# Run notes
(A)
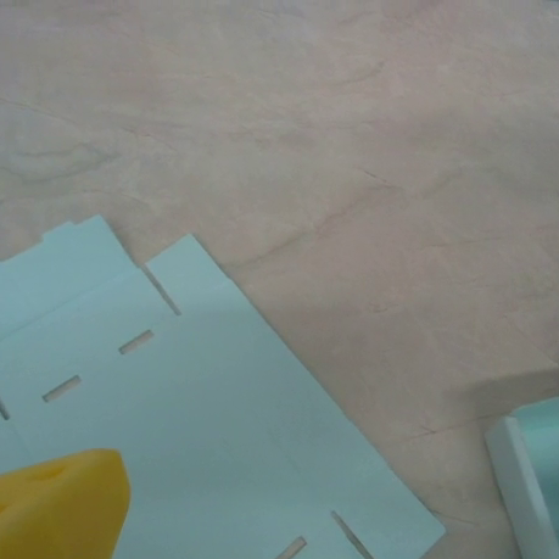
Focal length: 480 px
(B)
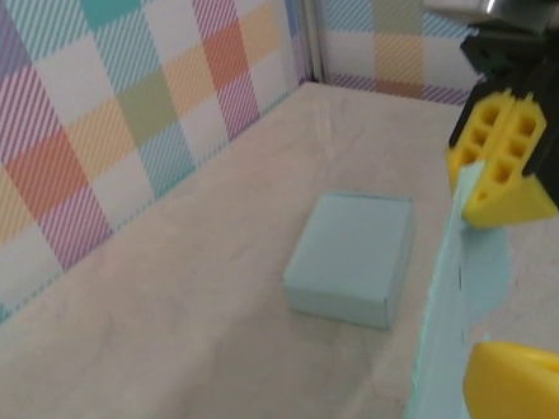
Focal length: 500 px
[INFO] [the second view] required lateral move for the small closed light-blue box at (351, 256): right
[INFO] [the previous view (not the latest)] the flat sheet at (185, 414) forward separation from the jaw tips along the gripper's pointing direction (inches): 5.4
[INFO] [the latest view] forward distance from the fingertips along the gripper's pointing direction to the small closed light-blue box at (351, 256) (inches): 13.9
